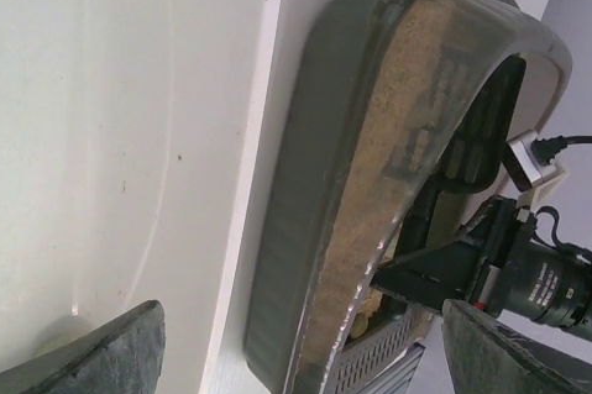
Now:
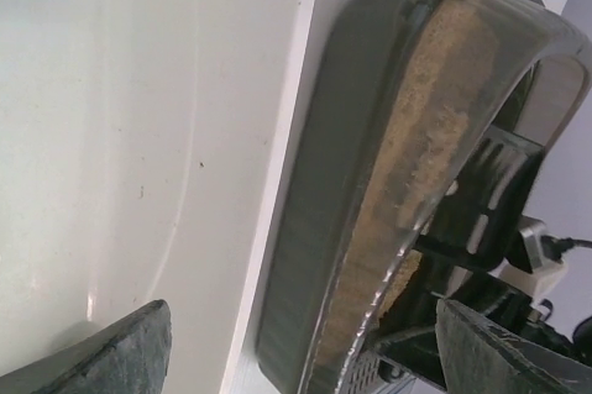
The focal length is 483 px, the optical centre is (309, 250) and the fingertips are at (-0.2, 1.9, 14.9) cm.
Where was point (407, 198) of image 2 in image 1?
[386, 192]
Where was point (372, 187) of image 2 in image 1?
[351, 182]
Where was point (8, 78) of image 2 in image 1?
out of view
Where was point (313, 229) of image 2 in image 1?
[295, 223]
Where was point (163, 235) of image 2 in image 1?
[145, 229]
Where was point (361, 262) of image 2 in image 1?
[342, 256]
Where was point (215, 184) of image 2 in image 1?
[193, 177]
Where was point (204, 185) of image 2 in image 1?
[182, 179]
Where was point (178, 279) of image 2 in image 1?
[161, 274]
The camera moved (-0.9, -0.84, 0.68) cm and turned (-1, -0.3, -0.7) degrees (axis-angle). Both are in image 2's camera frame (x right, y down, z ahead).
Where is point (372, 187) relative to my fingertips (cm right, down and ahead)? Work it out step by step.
In image 1: (351, 182)
Lens distortion: small
With the camera's turn undone = (351, 182) rotated by (1, 0.3, 0.7) degrees = (355, 174)
Shift in x = 355 - 372 = -17 px
Pixels from centre = 355 - 309 = 46 px
Depth = (focal length × move right - pixels from centre × move ahead) / shift = (483 × (-0.9) - 46 × 0.68) / (-17) = (-434.7 - 31.28) / (-17) = -465.98 / (-17) = 27.4 cm
Right of the camera = (x - centre x) × depth / focal length = (372 - 309) × 27.4 / 483 = 3.6 cm
Down from the camera = (y - centre y) × depth / focal length = (187 - 250) × 27.4 / 483 = -3.6 cm
From the fingertips = (right, down, depth) - fingertips = (3.6, -3.6, 27.4) - (-0.2, 1.9, 14.9) = (3.8, -5.5, 12.5) cm
If I closed now, would that point be between the fingertips? no
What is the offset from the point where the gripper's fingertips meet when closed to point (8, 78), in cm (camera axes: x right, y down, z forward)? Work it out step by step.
In image 1: out of view, so can't triangulate
Estimated depth ≈ 16.5 cm
Right of the camera ≈ -10.4 cm
Down from the camera ≈ -6.0 cm
From the fingertips = (right, down, depth) - fingertips = (-10.4, -6.0, 16.5) - (-0.2, 1.9, 14.9) = (-10.2, -7.9, 1.6) cm
If I closed now, would that point be between the fingertips? no
